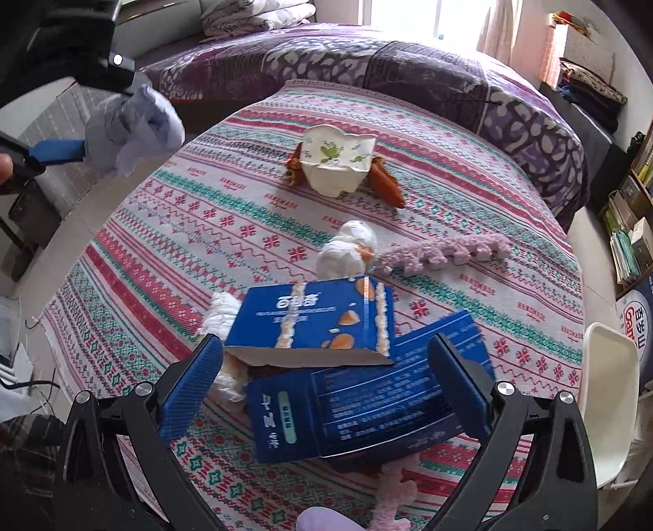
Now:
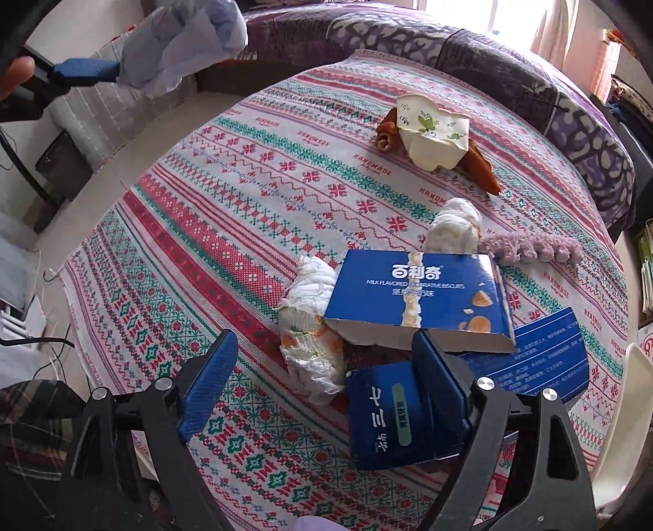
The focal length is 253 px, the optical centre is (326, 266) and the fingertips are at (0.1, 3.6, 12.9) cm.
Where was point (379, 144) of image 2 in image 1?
[287, 180]
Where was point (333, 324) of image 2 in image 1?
[230, 350]
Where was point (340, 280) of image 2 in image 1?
[240, 312]
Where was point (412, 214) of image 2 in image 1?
[313, 242]
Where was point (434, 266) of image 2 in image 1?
[313, 293]
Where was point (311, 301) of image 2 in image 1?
[215, 329]
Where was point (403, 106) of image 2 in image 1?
[307, 140]
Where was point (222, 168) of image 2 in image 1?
[159, 221]
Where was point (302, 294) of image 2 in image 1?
[209, 324]
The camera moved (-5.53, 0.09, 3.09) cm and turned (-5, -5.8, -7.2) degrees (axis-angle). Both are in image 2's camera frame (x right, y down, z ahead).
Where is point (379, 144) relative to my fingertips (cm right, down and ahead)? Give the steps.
Same point in image 1: (287, 180)
Lens distortion: too large to triangulate
Estimated depth ≈ 21.8 cm
Right of the camera ≈ 5.1 cm
Down from the camera ≈ -11.7 cm
Offset = (right, down, depth) − fingertips = (5.1, -11.7, 21.8) − (0.1, 3.6, 12.9) = (5.0, -15.3, 8.9) cm
Between the fingers? no
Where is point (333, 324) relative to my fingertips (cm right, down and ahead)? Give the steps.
Same point in image 1: (230, 350)
Lens distortion: too large to triangulate
Estimated depth ≈ 12.7 cm
Right of the camera = (x − centre x) × depth / focal length = (333 − 326) × 12.7 / 253 = 0.4 cm
Down from the camera = (y − centre y) × depth / focal length = (324 − 266) × 12.7 / 253 = 2.9 cm
Offset = (right, down, depth) − fingertips = (0.4, 2.9, 12.7) − (0.1, 3.6, 12.9) = (0.3, -0.7, -0.2) cm
Between the fingers? yes
